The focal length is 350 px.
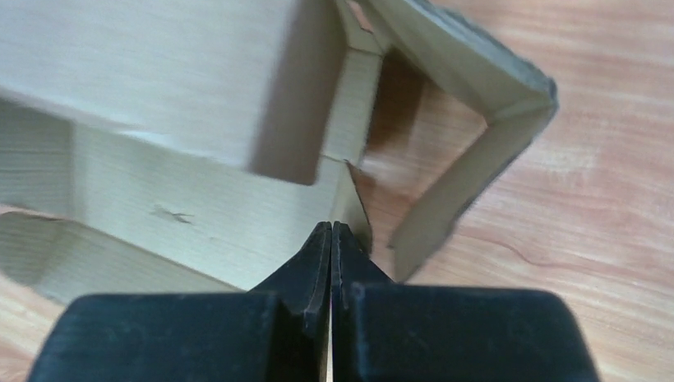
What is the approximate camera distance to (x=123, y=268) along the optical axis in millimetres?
219

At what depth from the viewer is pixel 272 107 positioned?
76 millimetres

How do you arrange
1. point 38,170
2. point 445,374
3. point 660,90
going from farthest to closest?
1. point 38,170
2. point 660,90
3. point 445,374

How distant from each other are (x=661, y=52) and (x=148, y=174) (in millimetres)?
244

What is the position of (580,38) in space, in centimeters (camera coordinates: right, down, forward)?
(9.1, -5.7, 13.2)

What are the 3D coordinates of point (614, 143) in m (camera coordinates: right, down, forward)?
(0.107, -0.018, 0.137)

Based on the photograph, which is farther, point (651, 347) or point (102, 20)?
point (651, 347)

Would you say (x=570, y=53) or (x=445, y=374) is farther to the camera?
(x=570, y=53)

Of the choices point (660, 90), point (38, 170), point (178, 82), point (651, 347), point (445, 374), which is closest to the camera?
point (445, 374)

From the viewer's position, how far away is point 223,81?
7.3cm

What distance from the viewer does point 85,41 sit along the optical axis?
78mm

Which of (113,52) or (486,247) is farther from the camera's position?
(486,247)

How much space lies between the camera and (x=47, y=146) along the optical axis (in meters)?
0.207

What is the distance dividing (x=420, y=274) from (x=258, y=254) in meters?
0.088

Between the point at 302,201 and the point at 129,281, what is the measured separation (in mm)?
128

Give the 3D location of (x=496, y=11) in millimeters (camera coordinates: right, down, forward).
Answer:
(63, -70, 138)

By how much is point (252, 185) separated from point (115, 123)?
0.112 metres

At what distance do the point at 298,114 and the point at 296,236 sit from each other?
0.106 m

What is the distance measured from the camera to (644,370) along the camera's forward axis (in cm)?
15.2

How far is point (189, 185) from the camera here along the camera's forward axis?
199mm

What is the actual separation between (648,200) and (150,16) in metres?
0.178

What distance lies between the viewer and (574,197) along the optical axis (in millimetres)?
145

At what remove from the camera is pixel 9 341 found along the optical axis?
0.289 meters
